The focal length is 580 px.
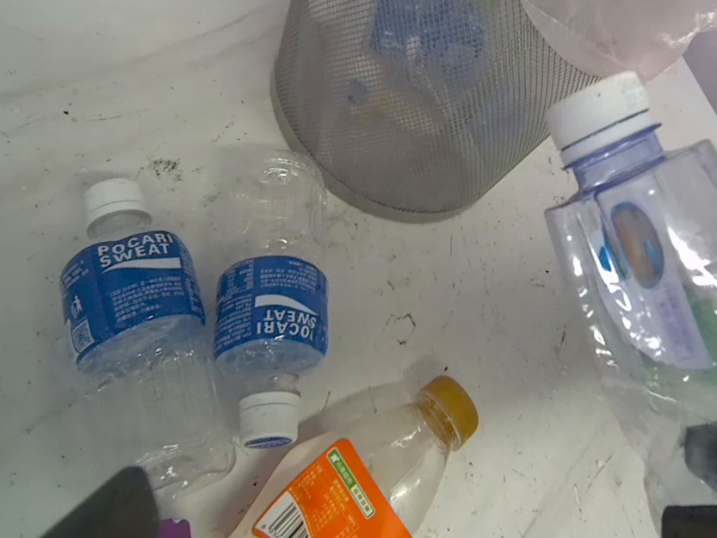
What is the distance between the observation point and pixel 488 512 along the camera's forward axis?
1.305 feet

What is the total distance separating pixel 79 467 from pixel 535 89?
30.6 cm

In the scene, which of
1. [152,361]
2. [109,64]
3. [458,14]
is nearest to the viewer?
[458,14]

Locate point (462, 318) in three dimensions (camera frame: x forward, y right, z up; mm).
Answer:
(449, 82, -34)

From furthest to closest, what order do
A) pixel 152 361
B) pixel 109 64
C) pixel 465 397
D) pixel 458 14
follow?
pixel 109 64 > pixel 465 397 > pixel 152 361 > pixel 458 14

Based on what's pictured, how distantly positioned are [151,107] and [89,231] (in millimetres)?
121

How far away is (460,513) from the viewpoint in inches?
15.45

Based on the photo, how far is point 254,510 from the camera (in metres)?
0.327

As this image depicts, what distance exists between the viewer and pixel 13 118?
0.401 m

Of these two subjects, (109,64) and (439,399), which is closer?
(439,399)

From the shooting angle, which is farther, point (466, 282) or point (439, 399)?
point (466, 282)

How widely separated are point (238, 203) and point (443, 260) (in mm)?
160

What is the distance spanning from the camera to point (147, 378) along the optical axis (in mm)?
307

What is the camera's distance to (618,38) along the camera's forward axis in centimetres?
26.0

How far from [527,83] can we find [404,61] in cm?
7.4

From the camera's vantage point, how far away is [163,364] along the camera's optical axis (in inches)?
12.24

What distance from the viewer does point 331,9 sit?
0.343 meters

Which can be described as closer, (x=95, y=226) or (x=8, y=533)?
(x=8, y=533)

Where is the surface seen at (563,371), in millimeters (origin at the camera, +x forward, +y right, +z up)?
(460, 165, -75)

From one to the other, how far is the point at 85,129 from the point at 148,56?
76 millimetres

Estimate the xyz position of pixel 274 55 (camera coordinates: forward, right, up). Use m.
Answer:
(0.491, -0.069, 0.170)

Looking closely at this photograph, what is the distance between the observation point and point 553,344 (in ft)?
1.531

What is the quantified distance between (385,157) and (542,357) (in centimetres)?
19.6
